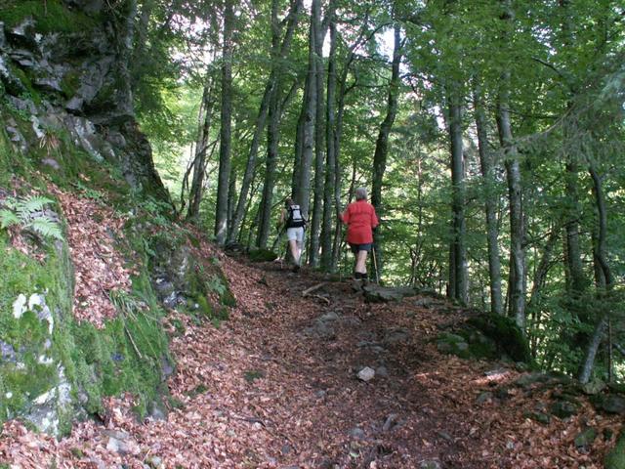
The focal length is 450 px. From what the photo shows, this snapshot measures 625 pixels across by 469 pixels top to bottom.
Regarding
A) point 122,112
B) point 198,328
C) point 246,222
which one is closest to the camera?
point 198,328

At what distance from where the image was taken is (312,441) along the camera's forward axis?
4.65 metres

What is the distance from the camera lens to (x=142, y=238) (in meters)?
5.98

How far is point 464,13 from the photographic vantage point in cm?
705

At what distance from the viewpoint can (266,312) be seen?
27.1 feet

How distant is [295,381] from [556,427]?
119 inches

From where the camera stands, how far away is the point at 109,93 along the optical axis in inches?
306

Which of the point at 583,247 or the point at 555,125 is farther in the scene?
the point at 583,247

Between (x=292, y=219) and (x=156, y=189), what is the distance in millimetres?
4009

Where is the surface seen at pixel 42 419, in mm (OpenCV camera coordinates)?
(-1784, 1223, 2965)

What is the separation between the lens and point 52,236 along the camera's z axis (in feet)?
12.6

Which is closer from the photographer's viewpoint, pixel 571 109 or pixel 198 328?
pixel 571 109

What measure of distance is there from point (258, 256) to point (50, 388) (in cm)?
1099

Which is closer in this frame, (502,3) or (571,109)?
(571,109)

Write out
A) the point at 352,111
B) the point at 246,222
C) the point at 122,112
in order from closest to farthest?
the point at 122,112, the point at 352,111, the point at 246,222

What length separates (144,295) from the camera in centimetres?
506

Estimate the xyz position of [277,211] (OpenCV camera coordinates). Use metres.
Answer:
(-2.17, -1.44, 28.09)

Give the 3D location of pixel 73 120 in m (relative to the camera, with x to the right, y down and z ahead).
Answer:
(-3.56, -1.70, 6.69)

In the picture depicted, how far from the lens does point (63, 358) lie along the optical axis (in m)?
3.35

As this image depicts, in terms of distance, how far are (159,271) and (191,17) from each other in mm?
6150

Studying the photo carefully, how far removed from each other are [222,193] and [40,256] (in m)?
10.9

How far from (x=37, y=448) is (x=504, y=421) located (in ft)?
13.7

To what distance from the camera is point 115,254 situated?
16.7 ft
